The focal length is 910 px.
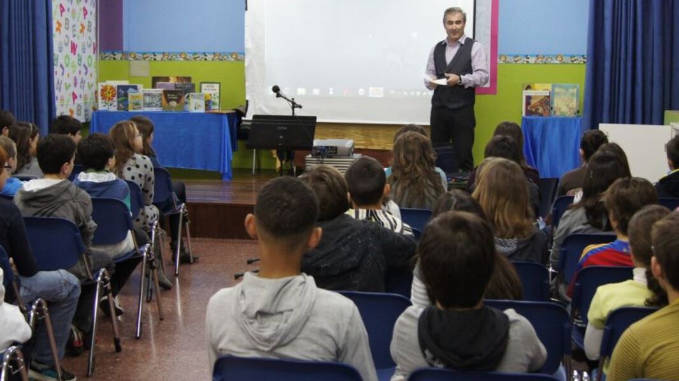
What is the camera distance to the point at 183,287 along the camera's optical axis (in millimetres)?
5602

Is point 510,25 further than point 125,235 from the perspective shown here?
Yes

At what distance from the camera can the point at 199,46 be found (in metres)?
9.37

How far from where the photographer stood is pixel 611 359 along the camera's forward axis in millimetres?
2308

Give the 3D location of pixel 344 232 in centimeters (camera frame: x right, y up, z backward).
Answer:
(2, -14, -294)

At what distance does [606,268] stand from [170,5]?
7173 mm

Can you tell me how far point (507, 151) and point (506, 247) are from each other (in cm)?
151

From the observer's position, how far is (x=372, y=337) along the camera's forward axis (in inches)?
110

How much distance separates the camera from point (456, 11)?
25.0 feet

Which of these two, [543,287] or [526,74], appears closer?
[543,287]

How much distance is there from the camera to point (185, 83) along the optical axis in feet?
28.6

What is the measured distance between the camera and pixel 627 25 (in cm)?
791

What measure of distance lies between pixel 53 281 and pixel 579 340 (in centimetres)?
208

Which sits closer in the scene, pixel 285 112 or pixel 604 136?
pixel 604 136

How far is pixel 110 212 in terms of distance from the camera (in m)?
4.43

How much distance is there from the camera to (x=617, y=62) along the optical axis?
8011 mm

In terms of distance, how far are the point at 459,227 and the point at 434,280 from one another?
5.2 inches

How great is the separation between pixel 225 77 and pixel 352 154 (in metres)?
2.11

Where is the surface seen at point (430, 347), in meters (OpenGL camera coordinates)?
(0.20, -0.35, -2.04)

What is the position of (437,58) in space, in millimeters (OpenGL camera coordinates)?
(837, 1126, -7756)

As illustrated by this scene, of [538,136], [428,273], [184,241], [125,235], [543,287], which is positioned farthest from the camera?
[538,136]

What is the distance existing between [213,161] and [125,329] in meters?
3.87

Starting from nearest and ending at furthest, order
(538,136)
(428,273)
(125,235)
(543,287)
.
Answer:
(428,273)
(543,287)
(125,235)
(538,136)
